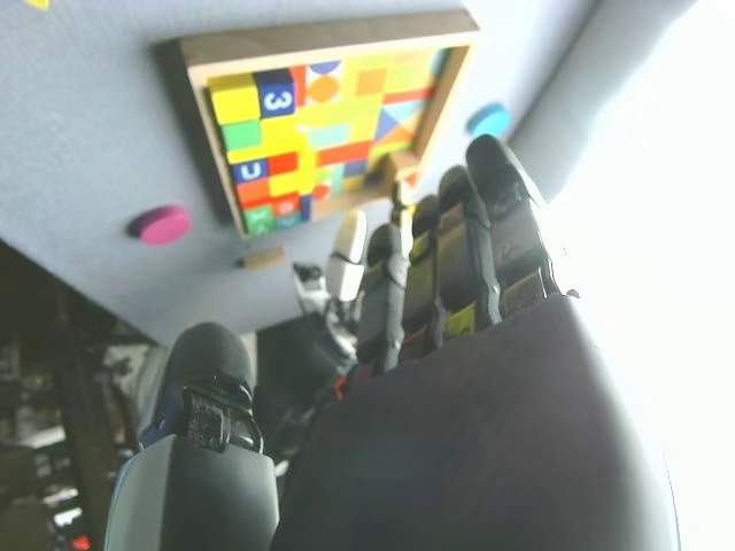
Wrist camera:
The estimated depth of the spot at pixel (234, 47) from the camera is 237 millimetres.
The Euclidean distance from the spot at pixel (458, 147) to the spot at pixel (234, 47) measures 318 millimetres.
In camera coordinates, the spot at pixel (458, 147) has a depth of 493 millimetres.
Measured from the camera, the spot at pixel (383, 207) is 553 millimetres away.
